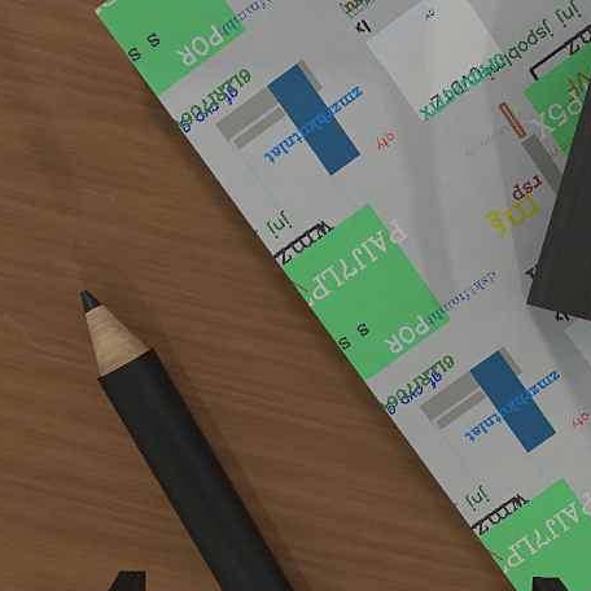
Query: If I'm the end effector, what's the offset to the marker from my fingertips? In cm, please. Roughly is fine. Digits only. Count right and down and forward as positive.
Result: -4, -1, 4
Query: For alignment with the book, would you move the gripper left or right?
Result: right
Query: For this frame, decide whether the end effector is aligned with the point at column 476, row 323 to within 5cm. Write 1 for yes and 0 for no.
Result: 0
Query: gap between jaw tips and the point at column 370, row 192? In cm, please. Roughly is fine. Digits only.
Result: 10
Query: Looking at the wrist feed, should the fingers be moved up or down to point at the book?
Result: up
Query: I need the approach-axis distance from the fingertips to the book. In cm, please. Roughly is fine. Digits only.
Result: 5
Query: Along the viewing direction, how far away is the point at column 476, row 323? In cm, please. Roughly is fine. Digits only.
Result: 20
